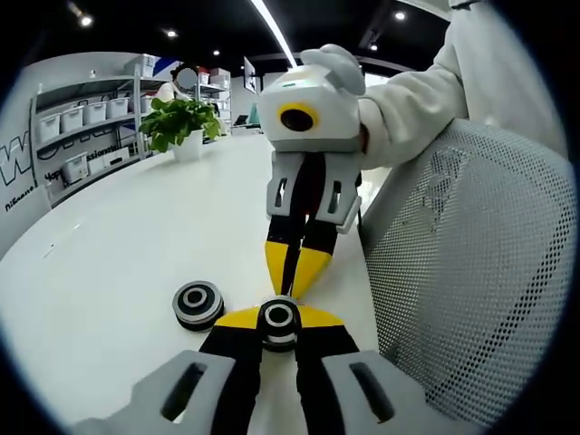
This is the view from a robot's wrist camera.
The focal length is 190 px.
Pixel (355, 75) closer than pixel (273, 198)? Return a boolean. True
What's the depth of pixel (227, 305) in this frame in m? 0.149m
Guess how far pixel (433, 213) is from the lens. (in m) 0.160m
Along the viewing direction, how far away is pixel (377, 70) in m? 3.742m
i need the depth for pixel (204, 213)
(in m) 0.297m
Depth reading at pixel (293, 72) in m? 0.111m
In the actual world, pixel (227, 305) is how far from pixel (204, 213) in m? 0.191m
